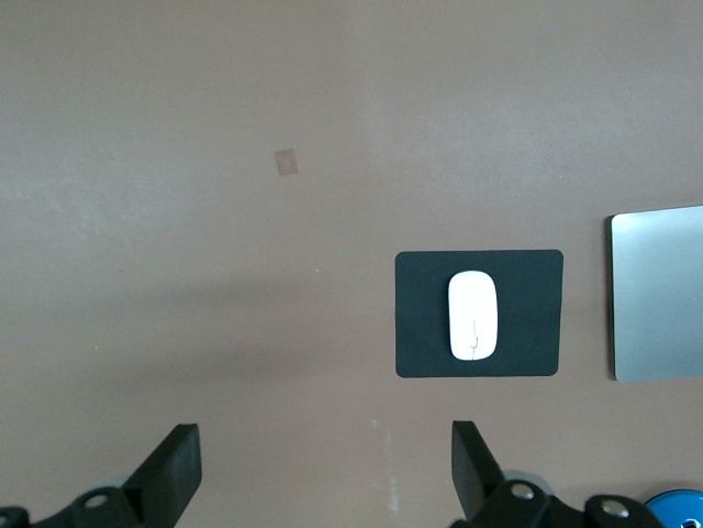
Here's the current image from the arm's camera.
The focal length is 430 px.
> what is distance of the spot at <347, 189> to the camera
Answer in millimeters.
519 mm
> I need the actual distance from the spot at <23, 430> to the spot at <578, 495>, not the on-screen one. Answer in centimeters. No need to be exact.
76 cm
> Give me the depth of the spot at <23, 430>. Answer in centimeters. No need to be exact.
57 cm
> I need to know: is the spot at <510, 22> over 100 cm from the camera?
no
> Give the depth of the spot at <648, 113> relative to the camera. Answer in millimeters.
497 mm
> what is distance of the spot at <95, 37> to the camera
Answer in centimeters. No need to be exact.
50 cm
